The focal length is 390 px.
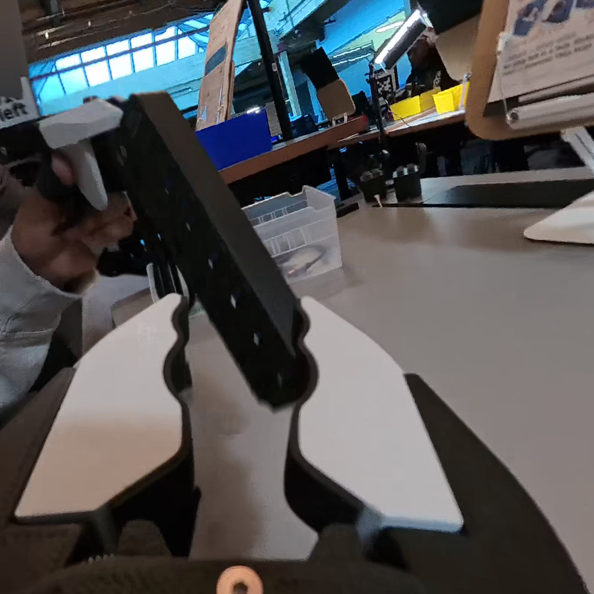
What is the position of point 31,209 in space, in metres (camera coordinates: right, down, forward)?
(-0.203, -0.066, 0.277)

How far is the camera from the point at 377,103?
98.18 inches

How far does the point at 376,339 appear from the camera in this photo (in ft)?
1.290

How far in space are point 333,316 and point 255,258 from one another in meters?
0.080

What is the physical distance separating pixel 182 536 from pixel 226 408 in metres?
0.126

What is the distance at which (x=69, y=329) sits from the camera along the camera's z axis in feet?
2.178

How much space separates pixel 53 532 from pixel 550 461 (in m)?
0.255

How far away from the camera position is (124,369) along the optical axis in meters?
0.088

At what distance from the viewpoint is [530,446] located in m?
0.244

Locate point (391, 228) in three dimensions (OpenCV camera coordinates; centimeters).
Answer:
(15.3, -11.3, 70.8)

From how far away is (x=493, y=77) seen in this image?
1.539 ft

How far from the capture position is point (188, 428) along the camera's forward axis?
7.5cm

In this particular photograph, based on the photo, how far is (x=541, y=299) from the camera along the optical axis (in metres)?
0.384

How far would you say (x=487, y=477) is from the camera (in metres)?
0.074

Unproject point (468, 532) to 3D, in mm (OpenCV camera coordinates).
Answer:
(27, 38, 64)
